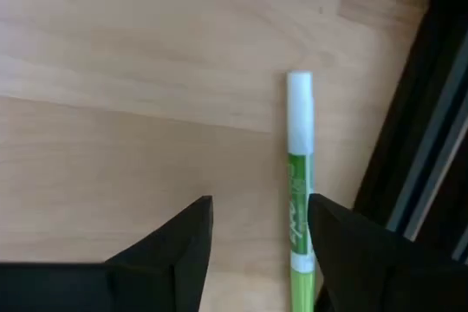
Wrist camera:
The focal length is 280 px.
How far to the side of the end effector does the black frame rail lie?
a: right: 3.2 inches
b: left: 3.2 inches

a

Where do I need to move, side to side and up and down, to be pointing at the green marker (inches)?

Right: 0.7 inches, up: 0.2 inches.

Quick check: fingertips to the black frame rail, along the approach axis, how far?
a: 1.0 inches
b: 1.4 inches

a

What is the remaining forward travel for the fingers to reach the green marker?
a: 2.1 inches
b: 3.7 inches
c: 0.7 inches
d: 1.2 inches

c

